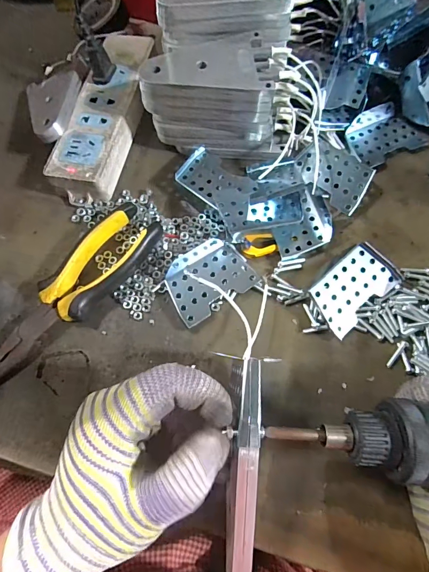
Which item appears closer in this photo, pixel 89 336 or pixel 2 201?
pixel 89 336

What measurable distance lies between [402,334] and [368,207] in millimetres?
118

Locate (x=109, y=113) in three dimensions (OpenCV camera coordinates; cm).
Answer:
(-9.6, -15.9, 32.7)

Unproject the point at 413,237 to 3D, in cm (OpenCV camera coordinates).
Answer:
(17.1, -4.2, 30.6)

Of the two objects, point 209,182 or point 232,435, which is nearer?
point 232,435

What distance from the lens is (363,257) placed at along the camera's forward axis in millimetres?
280

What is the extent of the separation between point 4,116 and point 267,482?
0.426m

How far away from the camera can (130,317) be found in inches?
11.23

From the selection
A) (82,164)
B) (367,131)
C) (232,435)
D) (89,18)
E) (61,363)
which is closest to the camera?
(232,435)

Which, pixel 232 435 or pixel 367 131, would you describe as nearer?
pixel 232 435

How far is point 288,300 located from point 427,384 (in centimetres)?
11.1

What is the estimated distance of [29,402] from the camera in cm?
26.3

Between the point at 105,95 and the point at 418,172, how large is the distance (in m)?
0.300

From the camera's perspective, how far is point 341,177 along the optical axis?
12.52 inches

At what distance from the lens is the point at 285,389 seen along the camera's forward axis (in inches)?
10.25

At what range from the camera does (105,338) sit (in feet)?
0.917

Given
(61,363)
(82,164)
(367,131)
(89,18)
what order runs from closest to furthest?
(61,363)
(82,164)
(367,131)
(89,18)

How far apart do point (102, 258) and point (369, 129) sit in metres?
0.278

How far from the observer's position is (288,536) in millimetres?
228

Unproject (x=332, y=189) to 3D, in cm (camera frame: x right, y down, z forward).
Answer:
(10.6, -8.7, 32.0)

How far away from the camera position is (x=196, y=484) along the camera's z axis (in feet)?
0.534

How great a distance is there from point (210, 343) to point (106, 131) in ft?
0.686

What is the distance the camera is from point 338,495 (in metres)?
0.236
